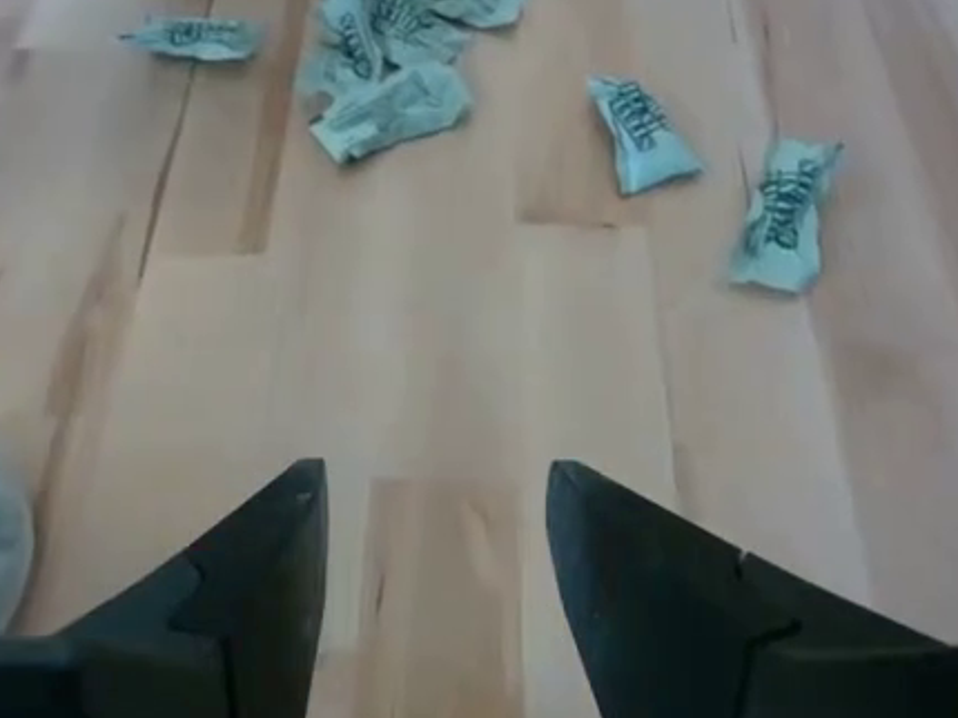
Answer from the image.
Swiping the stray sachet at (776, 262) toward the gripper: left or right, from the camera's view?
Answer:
left
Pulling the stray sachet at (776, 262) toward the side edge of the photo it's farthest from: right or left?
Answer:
left
